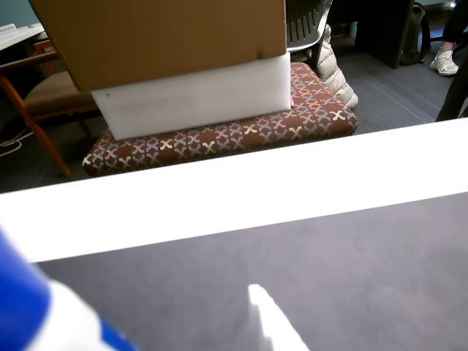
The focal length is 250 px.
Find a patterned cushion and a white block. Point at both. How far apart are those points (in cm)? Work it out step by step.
Patterned cushion: pixel (220, 134), depth ≈ 53.0 cm
White block: pixel (191, 96), depth ≈ 51.7 cm
Gap across the image ≈ 9.7 cm
Depth gap = 53.0 - 51.7 = 1.3 cm
Distance = √(gap across the image² + depth gap²) = √(9.7² + 1.3²) = 9.8 cm
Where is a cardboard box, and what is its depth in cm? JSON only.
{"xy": [161, 37], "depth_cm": 44.3}
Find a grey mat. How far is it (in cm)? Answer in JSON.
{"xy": [329, 271], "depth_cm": 12.7}
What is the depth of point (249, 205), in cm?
16.9
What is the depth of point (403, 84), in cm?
173.6
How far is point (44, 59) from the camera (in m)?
1.098
